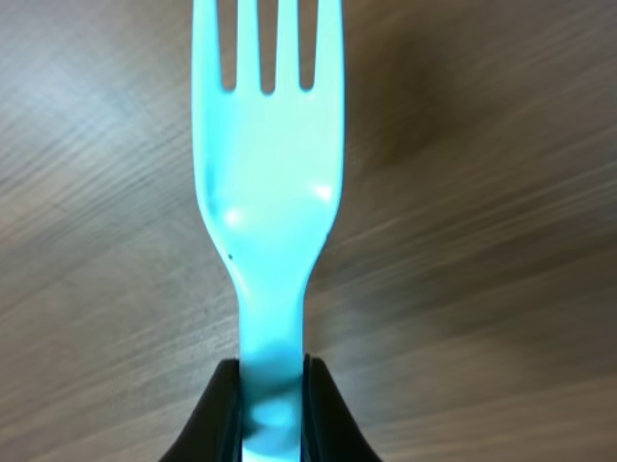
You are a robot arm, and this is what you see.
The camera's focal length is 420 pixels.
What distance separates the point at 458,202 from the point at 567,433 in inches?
3.8
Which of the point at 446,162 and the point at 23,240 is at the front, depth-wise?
point at 446,162
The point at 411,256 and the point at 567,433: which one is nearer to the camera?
point at 411,256
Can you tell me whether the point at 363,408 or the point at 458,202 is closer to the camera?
point at 458,202
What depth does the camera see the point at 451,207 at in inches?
4.7
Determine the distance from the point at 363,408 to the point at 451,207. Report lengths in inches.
3.2
